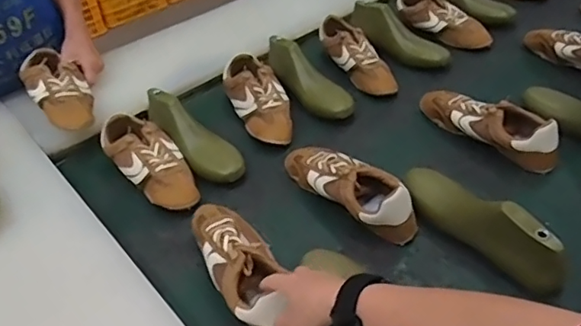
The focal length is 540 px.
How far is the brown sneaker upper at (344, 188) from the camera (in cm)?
84.5
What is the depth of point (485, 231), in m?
0.718
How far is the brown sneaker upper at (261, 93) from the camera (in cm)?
103.9
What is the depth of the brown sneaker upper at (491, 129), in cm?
94.1
